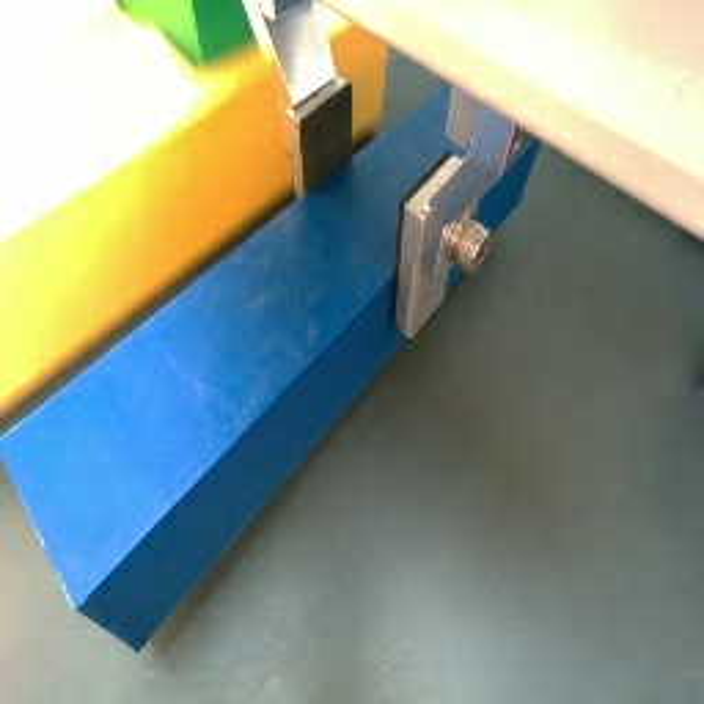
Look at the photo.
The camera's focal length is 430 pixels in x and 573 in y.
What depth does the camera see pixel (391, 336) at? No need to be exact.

Maybe 0.14 meters.

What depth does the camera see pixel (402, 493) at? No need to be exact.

Maybe 0.15 meters.

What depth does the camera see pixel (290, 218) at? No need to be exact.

Maybe 0.14 meters.

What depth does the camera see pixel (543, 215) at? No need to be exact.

Maybe 0.22 meters.

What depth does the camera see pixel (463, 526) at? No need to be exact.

Maybe 0.15 meters.

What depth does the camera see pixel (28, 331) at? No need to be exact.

Maybe 0.15 meters.

